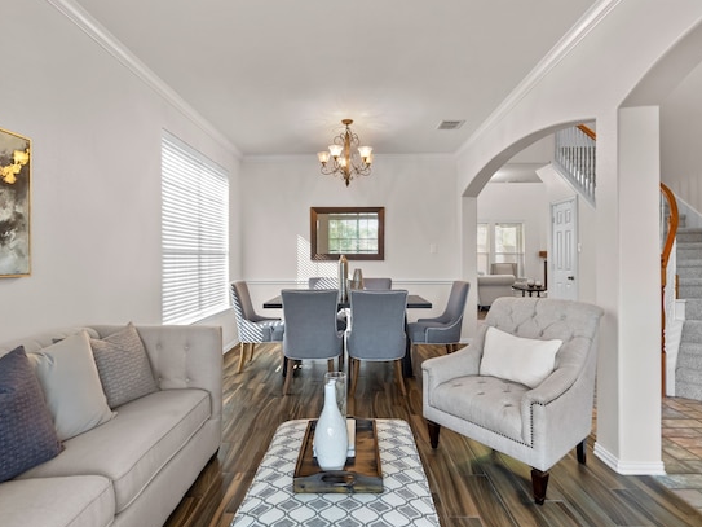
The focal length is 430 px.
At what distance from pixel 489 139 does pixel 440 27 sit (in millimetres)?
2211

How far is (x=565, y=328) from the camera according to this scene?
2557 millimetres

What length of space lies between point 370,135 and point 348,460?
4157mm

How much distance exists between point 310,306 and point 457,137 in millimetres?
2965

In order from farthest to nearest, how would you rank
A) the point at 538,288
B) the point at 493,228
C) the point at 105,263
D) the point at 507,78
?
the point at 493,228 > the point at 538,288 > the point at 507,78 > the point at 105,263

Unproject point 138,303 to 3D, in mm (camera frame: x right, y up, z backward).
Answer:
(-1661, -313, -3422)

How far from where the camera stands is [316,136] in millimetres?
5180

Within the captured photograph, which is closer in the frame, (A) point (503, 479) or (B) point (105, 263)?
(A) point (503, 479)

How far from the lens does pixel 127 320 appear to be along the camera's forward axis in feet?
10.6

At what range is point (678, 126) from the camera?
5.12 meters

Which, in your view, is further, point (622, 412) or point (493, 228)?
point (493, 228)

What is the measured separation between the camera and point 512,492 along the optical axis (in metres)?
2.23

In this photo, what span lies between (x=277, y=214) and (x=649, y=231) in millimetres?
4761

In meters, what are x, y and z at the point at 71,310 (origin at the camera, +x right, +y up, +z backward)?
(-1.66, -0.28, -2.60)

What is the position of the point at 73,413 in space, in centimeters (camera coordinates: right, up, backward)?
(-115, -62, -182)

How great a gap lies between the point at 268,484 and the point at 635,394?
2071 millimetres

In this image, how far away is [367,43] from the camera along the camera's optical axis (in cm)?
294

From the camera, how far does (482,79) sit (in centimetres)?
355

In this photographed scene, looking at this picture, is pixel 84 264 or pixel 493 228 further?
pixel 493 228

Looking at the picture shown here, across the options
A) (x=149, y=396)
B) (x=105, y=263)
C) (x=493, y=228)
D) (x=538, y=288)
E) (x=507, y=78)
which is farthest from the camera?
(x=493, y=228)

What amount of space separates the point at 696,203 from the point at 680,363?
8.05 feet

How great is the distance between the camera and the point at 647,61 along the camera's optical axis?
217 cm

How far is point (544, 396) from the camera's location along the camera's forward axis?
6.87 ft
